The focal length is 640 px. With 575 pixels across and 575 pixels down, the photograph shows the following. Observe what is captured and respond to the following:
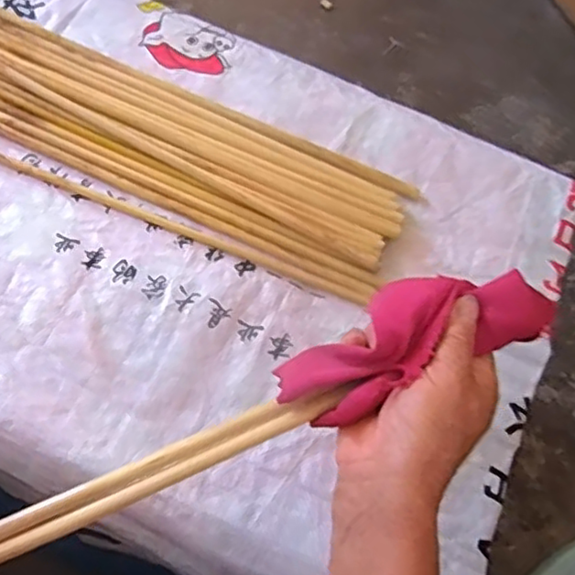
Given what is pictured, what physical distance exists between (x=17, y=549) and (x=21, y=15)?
53.2 cm

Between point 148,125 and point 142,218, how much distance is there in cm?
9.0

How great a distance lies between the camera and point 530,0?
3.928 feet

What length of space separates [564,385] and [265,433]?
25.85 inches

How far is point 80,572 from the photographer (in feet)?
2.15

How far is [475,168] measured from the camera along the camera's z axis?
0.63 metres

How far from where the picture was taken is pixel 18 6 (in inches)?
24.33

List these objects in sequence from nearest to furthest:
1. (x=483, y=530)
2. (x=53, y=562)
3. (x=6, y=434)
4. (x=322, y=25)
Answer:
1. (x=6, y=434)
2. (x=483, y=530)
3. (x=53, y=562)
4. (x=322, y=25)

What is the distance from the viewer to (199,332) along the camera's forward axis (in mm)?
507

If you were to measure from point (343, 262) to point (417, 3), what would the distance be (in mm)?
770

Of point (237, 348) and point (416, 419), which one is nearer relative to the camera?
point (416, 419)

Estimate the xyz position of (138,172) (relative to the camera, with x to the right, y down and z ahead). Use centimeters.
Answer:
(-13.4, -10.3, 55.7)

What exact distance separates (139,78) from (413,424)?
0.44 meters

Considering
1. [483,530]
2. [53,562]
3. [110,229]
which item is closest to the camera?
[483,530]

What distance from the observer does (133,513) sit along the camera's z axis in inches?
17.47

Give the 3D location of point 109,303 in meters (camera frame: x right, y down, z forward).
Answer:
(-0.147, 0.013, 0.506)

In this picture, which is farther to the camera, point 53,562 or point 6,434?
point 53,562

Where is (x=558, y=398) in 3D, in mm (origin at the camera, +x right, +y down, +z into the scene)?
(341, 144, 886)

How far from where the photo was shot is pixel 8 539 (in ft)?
1.01

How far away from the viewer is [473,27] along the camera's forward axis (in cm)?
113.0

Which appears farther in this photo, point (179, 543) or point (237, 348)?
point (237, 348)

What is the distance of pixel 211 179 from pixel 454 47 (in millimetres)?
703

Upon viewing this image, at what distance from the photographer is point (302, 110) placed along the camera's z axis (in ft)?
2.04
